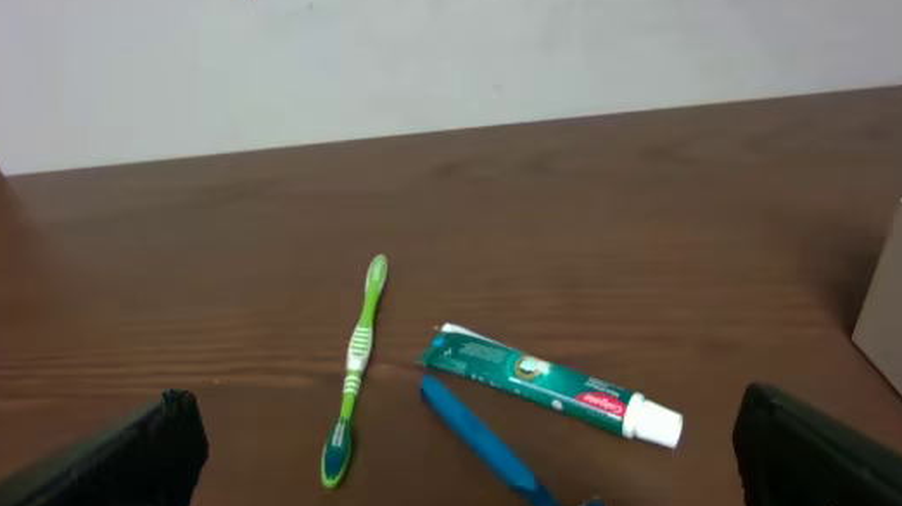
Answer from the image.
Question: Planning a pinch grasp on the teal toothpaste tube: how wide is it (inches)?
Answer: 0.8 in

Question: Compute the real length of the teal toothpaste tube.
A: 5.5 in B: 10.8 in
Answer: A

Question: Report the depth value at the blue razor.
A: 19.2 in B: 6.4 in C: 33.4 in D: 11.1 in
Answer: D

